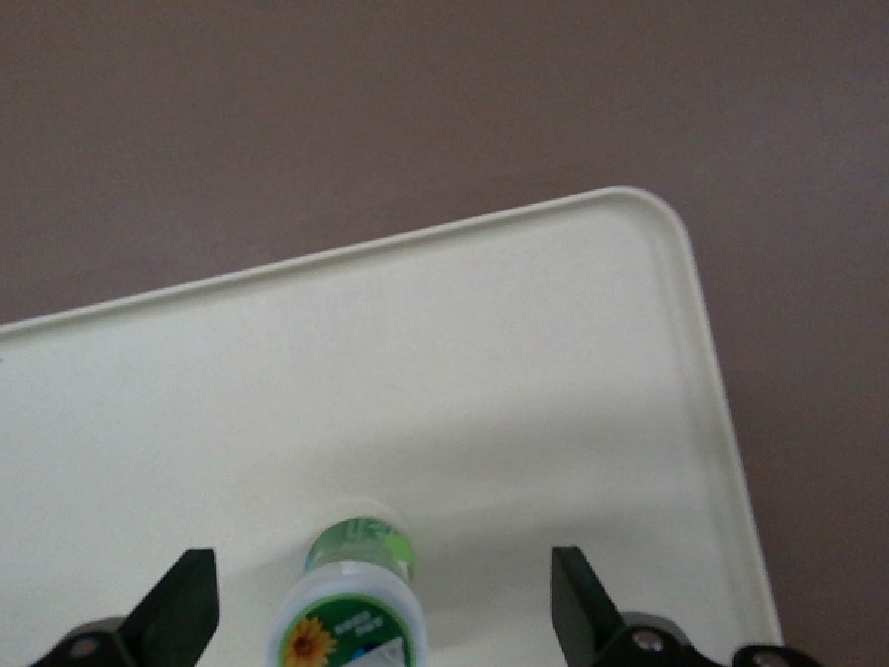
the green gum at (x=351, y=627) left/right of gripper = left
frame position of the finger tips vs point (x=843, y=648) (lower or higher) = higher
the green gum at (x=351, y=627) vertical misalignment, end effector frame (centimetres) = 4.1 down
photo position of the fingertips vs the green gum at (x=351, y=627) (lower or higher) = higher
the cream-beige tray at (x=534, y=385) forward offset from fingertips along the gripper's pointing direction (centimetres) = 12.8
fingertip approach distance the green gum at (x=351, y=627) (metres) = 0.029
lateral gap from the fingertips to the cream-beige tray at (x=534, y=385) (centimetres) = 6.4 right
